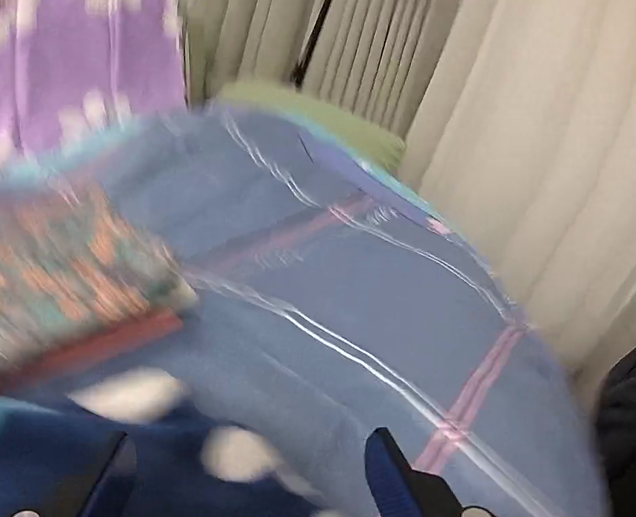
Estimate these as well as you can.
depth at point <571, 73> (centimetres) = 77.8
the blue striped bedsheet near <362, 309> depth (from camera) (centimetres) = 43.2
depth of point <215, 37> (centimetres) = 127.3
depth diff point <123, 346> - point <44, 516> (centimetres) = 23.4
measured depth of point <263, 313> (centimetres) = 37.2
